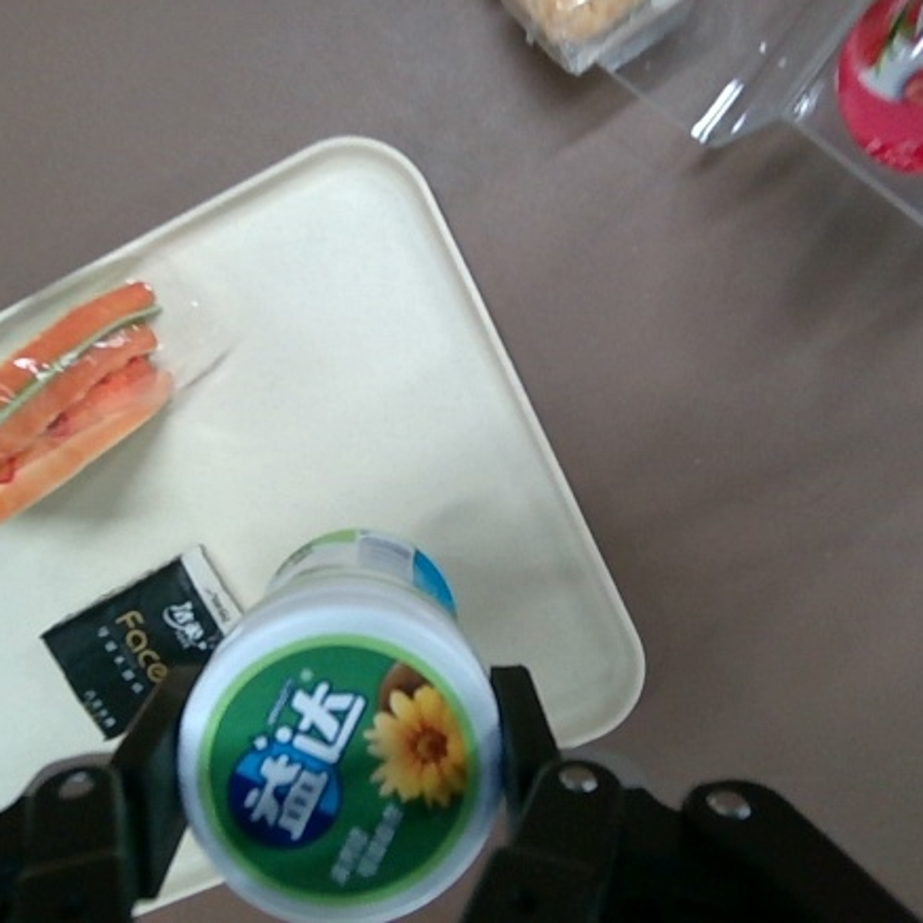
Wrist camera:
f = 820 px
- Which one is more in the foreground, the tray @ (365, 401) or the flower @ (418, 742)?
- the flower
